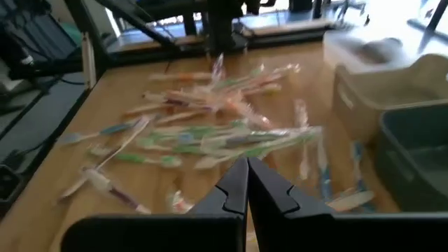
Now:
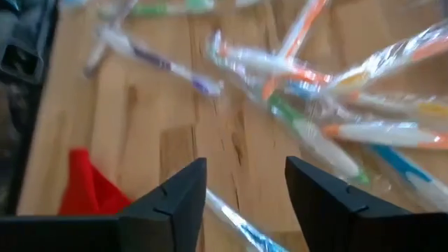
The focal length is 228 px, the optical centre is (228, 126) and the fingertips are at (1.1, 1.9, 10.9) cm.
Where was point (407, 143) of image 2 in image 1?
out of view
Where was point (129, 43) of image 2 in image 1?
[107, 182]
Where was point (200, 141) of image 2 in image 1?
out of view
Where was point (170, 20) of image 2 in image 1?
[144, 166]
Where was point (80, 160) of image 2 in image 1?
out of view
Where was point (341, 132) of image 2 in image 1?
out of view
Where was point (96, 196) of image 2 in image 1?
out of view
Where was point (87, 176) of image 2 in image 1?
out of view
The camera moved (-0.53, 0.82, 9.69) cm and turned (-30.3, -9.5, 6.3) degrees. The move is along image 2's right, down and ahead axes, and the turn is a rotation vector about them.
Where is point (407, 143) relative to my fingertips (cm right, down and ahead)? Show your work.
In image 1: out of view, so can't triangulate
Depth by eye ≈ 15.5 cm
Right of the camera = (x − centre x) × depth ÷ focal length = (407 − 228) × 15.5 ÷ 228 = 12.2 cm
Down from the camera = (y − centre y) × depth ÷ focal length = (143 − 126) × 15.5 ÷ 228 = 1.2 cm
From the fingertips = (right, down, depth) − fingertips = (12.2, 1.2, 15.5) − (1.1, 1.9, 10.9) = (11.1, -0.7, 4.6) cm
Would the fingertips close on that exact spot? no
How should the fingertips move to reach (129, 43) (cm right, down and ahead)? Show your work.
In image 1: (107, 182)
Lens distortion: small, but the point shifts too little to triangulate reliably
Depth by eye ≈ 25.8 cm
Right of the camera = (x − centre x) × depth ÷ focal length = (129 − 228) × 25.8 ÷ 228 = -11.2 cm
Down from the camera = (y − centre y) × depth ÷ focal length = (43 − 126) × 25.8 ÷ 228 = -9.4 cm
From the fingertips = (right, down, depth) − fingertips = (-11.2, -9.4, 25.8) − (1.1, 1.9, 10.9) = (-12.3, -11.3, 14.9) cm
Would the fingertips close on that exact spot? no
